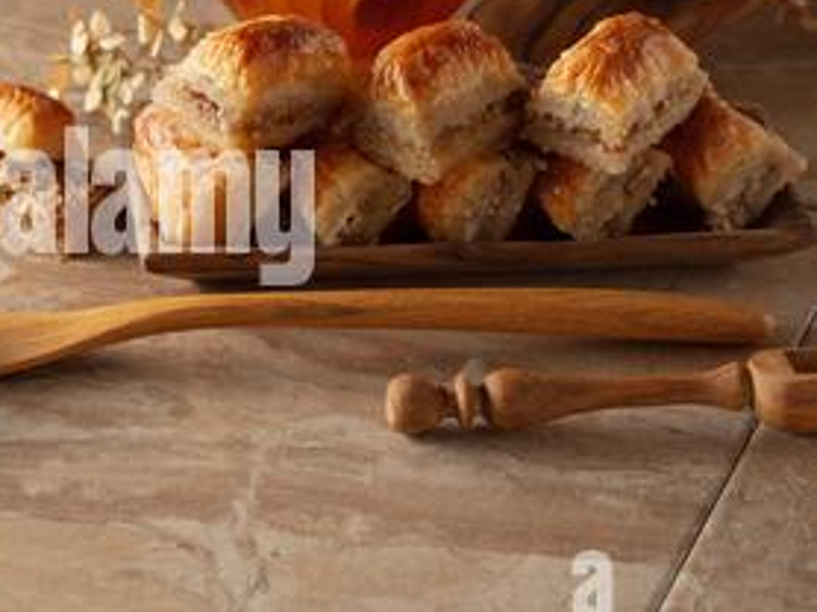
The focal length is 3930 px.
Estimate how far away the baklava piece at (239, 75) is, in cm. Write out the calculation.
Opposite edges: (156, 86), (352, 86)
Physical size ≈ 5.5 cm
Apparent size = 352 - 156 = 196 px
Depth = focal length · physical size / apparent size = 3930 · 5.5 / 196 = 110.3 cm
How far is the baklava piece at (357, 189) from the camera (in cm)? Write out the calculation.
Opposite edges: (344, 144), (344, 245)
Physical size ≈ 2.8 cm
Apparent size = 245 - 144 = 101 px
Depth = focal length · physical size / apparent size = 3930 · 2.8 / 101 = 109.0 cm
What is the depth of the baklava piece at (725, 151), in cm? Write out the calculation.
Opposite edges: (677, 126), (769, 206)
Physical size ≈ 3.5 cm
Apparent size = √((769 - 677)² + (206 - 126)²) = 122 px
Depth = focal length · physical size / apparent size = 3930 · 3.5 / 122 = 112.7 cm
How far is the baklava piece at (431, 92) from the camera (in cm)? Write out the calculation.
Opposite edges: (360, 100), (522, 100)
Physical size ≈ 4.5 cm
Apparent size = 522 - 360 = 162 px
Depth = focal length · physical size / apparent size = 3930 · 4.5 / 162 = 109.2 cm
